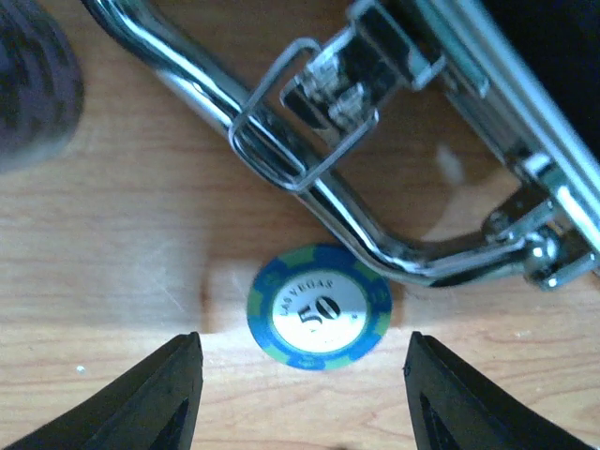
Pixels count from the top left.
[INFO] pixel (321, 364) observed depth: 0.106 meters.
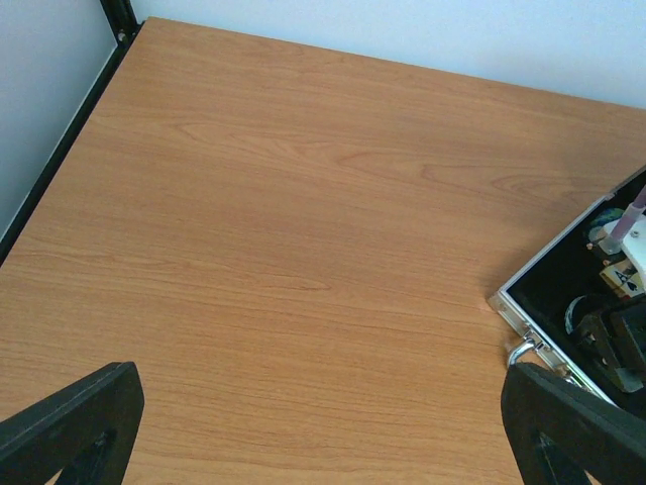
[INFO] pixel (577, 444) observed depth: 0.068 meters.
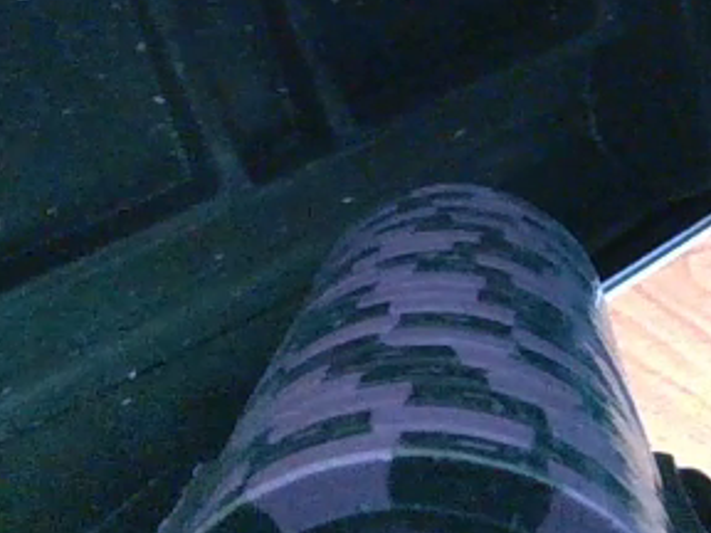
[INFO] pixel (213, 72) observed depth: 0.179 meters.
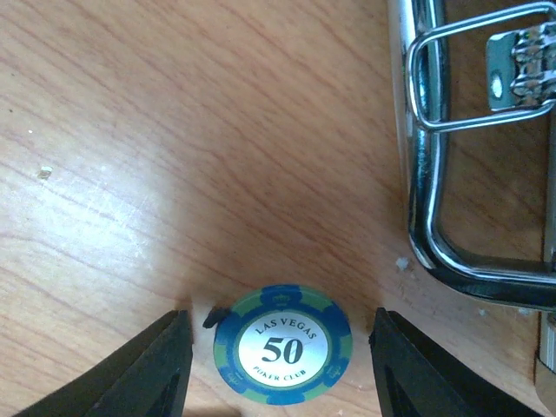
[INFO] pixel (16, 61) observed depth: 0.075 meters.
